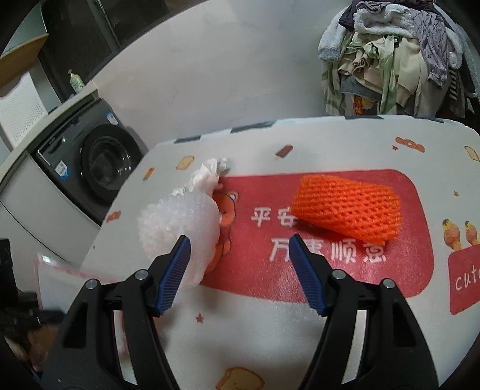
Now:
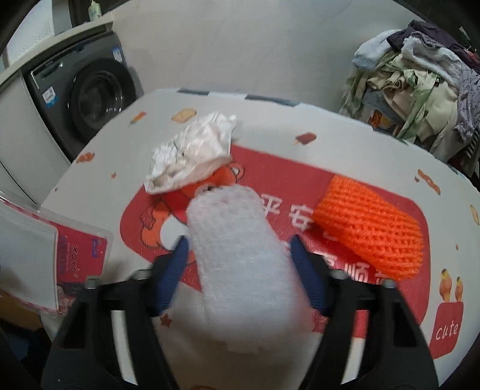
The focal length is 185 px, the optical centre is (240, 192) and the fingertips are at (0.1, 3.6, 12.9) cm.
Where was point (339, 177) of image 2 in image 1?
[309, 175]
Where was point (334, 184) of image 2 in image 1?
[301, 183]
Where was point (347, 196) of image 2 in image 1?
[312, 189]
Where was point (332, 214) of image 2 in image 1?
[303, 207]
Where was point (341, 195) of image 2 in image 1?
[308, 189]
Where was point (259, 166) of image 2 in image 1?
[250, 187]
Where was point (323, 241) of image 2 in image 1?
[310, 231]
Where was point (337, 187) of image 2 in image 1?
[304, 184]
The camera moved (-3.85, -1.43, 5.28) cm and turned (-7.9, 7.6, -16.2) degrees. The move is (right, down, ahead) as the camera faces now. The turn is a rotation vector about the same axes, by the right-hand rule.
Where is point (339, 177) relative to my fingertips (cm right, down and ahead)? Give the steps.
In image 1: (309, 175)
Lens distortion: too large to triangulate
Depth by eye ≈ 15.8 cm
Right of the camera ≈ 9.5 cm
Down from the camera ≈ -1.5 cm
From the fingertips = (right, down, depth) - fingertips = (9.5, -1.5, 15.8) - (0.1, 3.6, 12.9) = (9.4, -5.1, 2.9) cm
If I closed now, would that point be between the fingertips? no
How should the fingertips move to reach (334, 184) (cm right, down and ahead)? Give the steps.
In image 1: (301, 183)
Lens distortion: too large to triangulate
Depth by eye ≈ 15.1 cm
Right of the camera ≈ 8.4 cm
Down from the camera ≈ -0.7 cm
From the fingertips = (right, down, depth) - fingertips = (8.4, -0.7, 15.1) - (0.1, 3.6, 12.9) = (8.3, -4.3, 2.2) cm
If I closed now, would that point be between the fingertips? no
